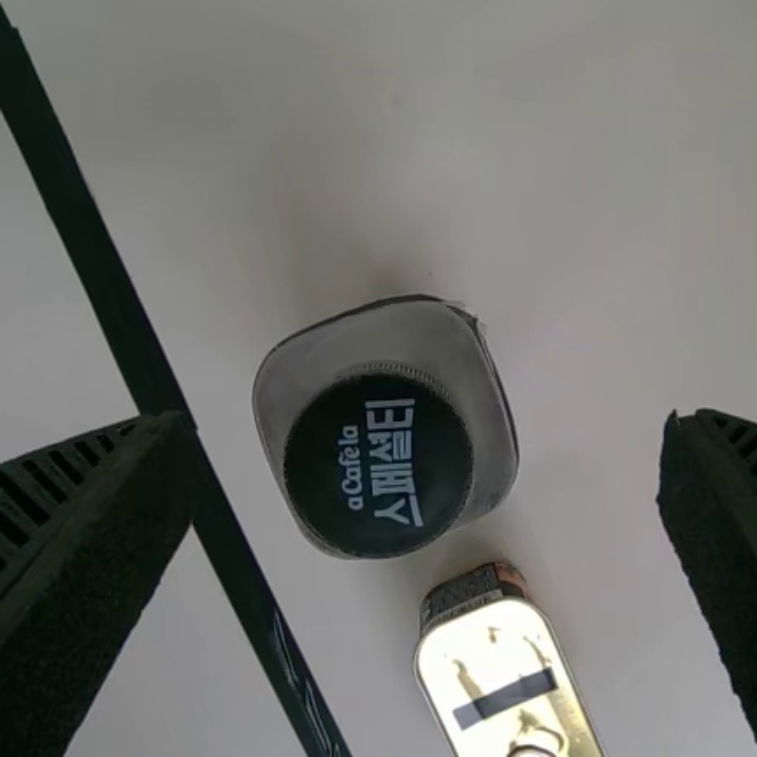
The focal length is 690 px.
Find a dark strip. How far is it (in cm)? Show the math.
Pixel: (534, 685)
Edge pixels: (458, 719), (554, 676)
Size in pixels = sqrt((554 - 458)^2 + (719 - 676)^2) = 105 px
Physical size ≈ 4.2 cm
Depth = focal length * physical size / size in pixels = 690 * 4.2 / 105 = 27.6 cm
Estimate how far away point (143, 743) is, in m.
0.307
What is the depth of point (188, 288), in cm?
29.2
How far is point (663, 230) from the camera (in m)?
0.307
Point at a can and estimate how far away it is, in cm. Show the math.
Pixel: (492, 670)
Edge pixels: (440, 729), (570, 673)
Size in pixels = sqrt((570 - 440)^2 + (729 - 673)^2) = 142 px
Physical size ≈ 5.6 cm
Depth = focal length * physical size / size in pixels = 690 * 5.6 / 142 = 27.2 cm
